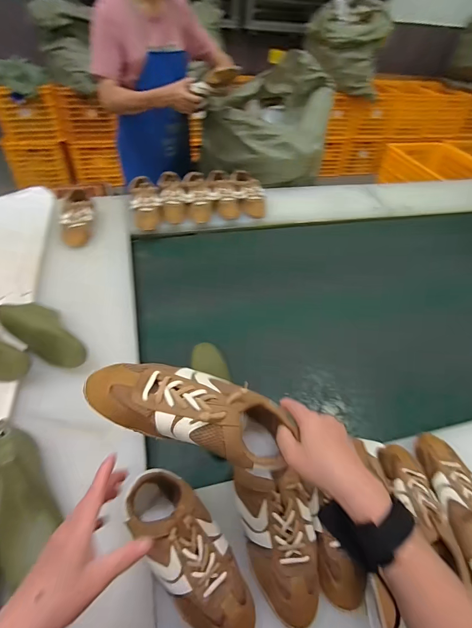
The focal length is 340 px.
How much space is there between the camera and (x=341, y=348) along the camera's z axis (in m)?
0.932

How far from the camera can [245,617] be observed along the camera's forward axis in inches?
17.16

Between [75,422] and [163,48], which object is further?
[163,48]

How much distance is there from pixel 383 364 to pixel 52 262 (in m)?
0.937

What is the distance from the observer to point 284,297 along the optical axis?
101.7 centimetres

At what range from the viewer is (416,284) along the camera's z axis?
834 millimetres

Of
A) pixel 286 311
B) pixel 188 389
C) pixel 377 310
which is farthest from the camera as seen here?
pixel 286 311

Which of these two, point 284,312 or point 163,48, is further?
point 163,48

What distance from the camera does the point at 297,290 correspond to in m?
1.009

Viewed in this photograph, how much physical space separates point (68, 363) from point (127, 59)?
3.754 feet

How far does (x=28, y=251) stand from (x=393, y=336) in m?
1.040

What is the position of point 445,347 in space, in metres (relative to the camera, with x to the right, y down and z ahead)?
(0.464, 0.075, 0.753)

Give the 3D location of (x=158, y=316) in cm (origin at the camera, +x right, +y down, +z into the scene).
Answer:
(-21.2, 0.8, 93.4)

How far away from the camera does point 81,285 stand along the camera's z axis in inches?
35.96

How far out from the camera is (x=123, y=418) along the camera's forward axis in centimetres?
36.9

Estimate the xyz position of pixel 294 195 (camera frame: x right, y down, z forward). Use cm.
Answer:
(25.2, -50.9, 146.1)

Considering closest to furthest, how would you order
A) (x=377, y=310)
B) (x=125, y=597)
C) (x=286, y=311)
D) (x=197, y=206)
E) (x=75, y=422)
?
(x=125, y=597)
(x=75, y=422)
(x=377, y=310)
(x=286, y=311)
(x=197, y=206)

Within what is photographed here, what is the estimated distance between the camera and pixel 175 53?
1278 mm

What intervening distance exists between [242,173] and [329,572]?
50.17 inches

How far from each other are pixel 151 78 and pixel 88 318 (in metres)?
0.997

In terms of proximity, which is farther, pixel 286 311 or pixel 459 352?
pixel 286 311

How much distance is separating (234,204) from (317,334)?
0.563 m

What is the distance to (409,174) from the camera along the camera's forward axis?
202.5 centimetres
